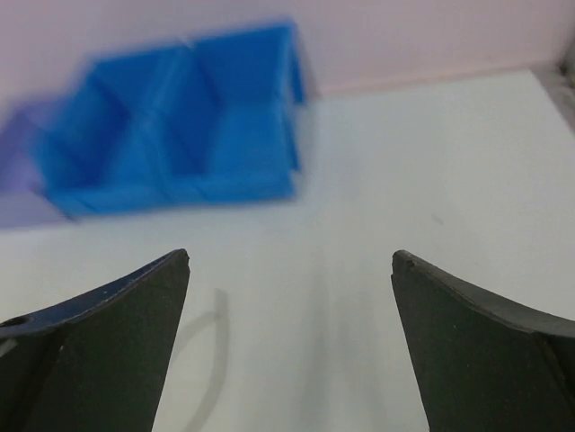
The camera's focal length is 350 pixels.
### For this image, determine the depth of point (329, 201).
about 41.9 cm

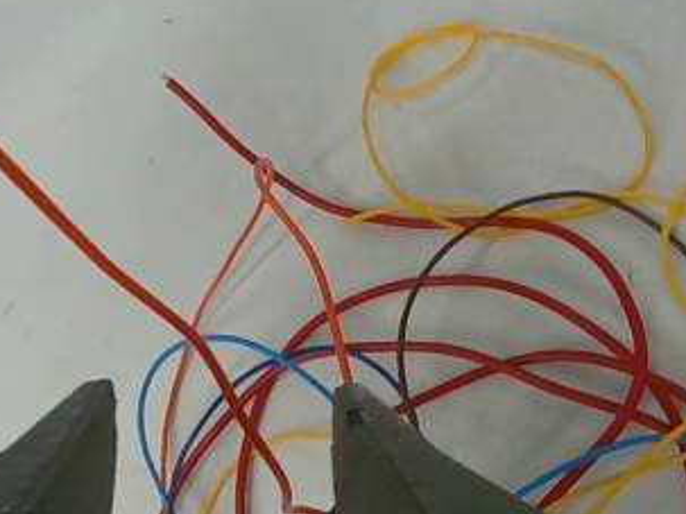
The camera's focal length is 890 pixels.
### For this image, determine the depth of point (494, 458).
about 25.4 cm

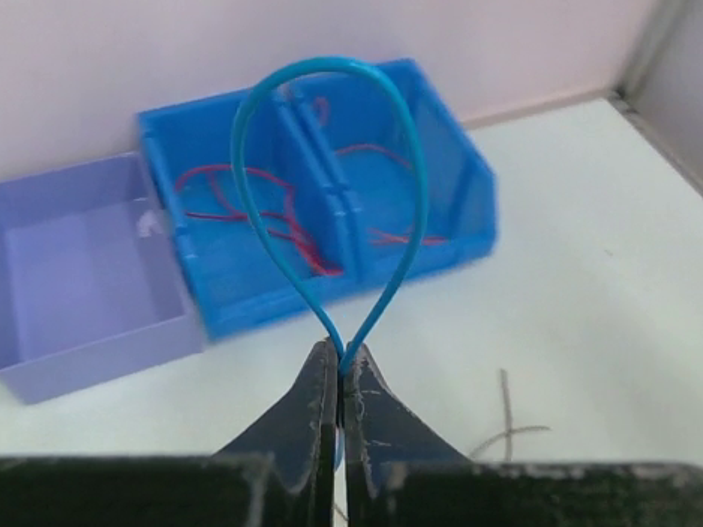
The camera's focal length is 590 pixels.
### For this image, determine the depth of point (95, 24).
about 52.4 cm

